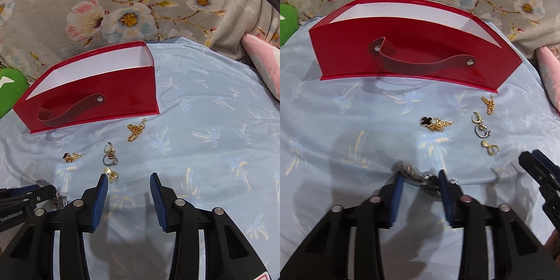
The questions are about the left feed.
What is the depth value of the gold earring @ (x=112, y=174)? Reply in plain English.
Its depth is about 6.9 in.
What's the distance to the spot at (x=90, y=204) from the camera position? Reply in plain English.
Close to 2.9 in.
Tell me which of the spot at (x=147, y=222) and the spot at (x=83, y=161) sits nearer to the lens. Reply in plain English.
The spot at (x=147, y=222) is nearer.
How far back from the lens is the spot at (x=134, y=143)? Reply in plain English.
It's about 8.1 in away.
What's the camera depth reading for the spot at (x=72, y=218)? Reply in plain English.
Somewhere near 2.2 in.
How long would a straight line from the gold earring @ (x=112, y=174) to the spot at (x=83, y=161) be? Reply in plain English.
About 2.1 in, straight-line.
Say how far the spot at (x=134, y=143) is from the spot at (x=64, y=104). Reply in plain English.
About 6.0 in, straight-line.
